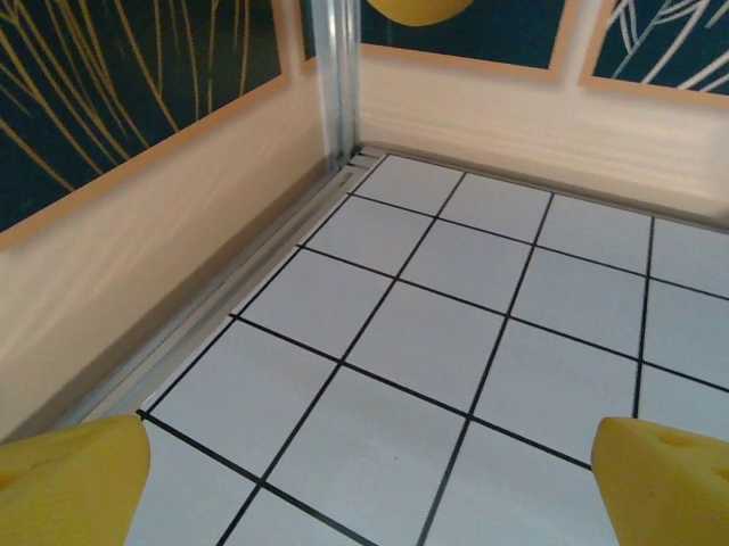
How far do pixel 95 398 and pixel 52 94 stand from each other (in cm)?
21.4

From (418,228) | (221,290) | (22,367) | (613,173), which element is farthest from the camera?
(613,173)

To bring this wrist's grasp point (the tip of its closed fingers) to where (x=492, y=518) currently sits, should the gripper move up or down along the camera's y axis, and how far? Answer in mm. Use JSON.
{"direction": "down", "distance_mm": 105}

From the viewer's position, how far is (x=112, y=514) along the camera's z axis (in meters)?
0.08

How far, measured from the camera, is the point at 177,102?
1.213 ft

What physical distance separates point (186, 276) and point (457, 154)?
1.134 ft

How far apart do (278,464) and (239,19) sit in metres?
0.37

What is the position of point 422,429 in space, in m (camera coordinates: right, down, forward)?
(0.039, 0.102, 0.297)

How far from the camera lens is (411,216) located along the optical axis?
0.47m

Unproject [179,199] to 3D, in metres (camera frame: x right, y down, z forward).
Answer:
(-0.164, -0.068, 0.403)

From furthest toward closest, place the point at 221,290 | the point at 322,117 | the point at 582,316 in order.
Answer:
the point at 322,117
the point at 221,290
the point at 582,316

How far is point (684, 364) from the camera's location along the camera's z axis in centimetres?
32.8

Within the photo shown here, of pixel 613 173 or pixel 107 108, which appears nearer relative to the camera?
pixel 107 108

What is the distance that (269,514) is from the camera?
0.854 ft

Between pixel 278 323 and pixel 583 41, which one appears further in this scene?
pixel 583 41

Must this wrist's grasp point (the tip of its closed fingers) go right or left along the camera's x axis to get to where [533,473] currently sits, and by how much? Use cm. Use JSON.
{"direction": "right", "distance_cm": 10.4}

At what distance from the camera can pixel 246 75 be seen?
0.43m

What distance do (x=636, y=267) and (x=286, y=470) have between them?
1.128 feet

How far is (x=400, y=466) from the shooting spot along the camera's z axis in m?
0.28

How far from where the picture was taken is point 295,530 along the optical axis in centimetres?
25.4

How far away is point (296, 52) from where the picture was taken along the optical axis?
1.604ft

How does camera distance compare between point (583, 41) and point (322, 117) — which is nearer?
point (583, 41)

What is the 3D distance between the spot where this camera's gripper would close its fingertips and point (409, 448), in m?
0.21

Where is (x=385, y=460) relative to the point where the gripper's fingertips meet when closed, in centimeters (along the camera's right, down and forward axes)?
(1.3, 8.2, 18.9)

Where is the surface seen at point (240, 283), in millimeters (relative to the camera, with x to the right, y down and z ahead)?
(-109, 7, 403)

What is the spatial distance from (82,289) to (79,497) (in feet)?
1.04

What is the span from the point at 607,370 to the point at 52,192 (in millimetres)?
409
